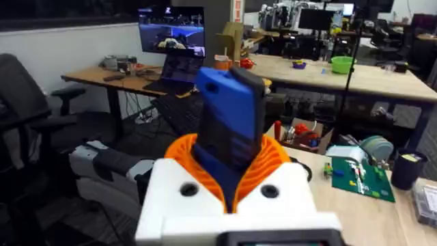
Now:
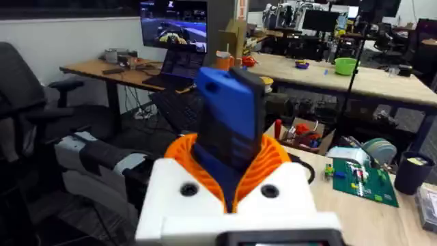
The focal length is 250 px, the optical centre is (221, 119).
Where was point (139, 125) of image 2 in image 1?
[141, 129]
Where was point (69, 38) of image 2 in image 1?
[69, 47]
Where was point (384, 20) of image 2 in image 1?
[379, 17]
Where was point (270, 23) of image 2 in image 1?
[266, 24]
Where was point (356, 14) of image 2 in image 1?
[351, 12]
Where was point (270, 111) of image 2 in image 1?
[270, 111]
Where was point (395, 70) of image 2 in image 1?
[391, 67]
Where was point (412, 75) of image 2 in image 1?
[408, 71]
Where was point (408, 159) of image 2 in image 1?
[403, 156]
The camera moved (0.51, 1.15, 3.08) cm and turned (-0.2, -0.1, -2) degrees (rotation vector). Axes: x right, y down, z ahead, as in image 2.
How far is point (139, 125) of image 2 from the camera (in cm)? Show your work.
Match in image 1: (141, 129)
Lens distortion: small
With the camera's turn undone = (141, 129) rotated by (0.2, 0.1, 2) degrees = (141, 125)
Parallax in x = 141 − 139 = 2 px, too small to triangulate
Estimated depth ≈ 271.0 cm
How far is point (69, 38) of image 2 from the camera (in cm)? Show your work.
Match in image 1: (69, 47)
Lens distortion: small
With the camera's turn undone = (69, 47) rotated by (0.2, 0.1, 2) degrees = (72, 41)
Parallax in x = 72 − 69 = 3 px, too small to triangulate
Estimated depth ≈ 204.9 cm
